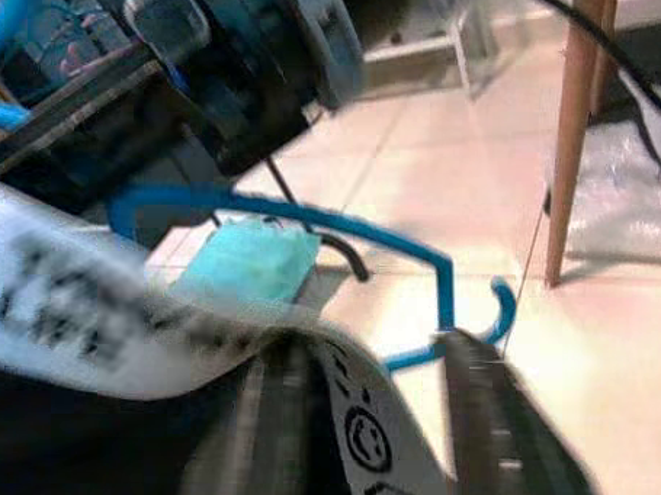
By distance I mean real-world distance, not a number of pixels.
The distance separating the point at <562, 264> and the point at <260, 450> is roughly 1.017 m.
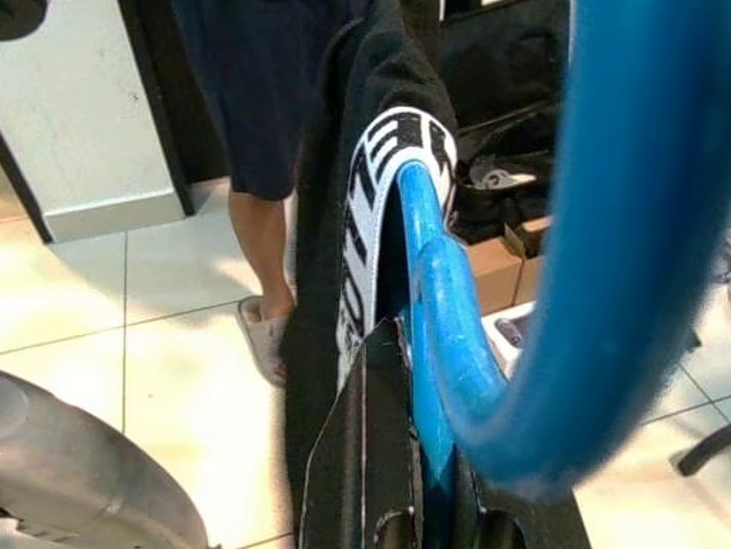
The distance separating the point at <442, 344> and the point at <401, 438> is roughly 0.015 m.
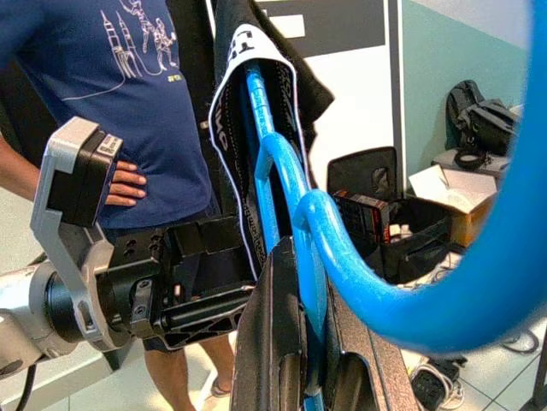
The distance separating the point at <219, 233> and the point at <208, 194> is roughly 0.545 m.
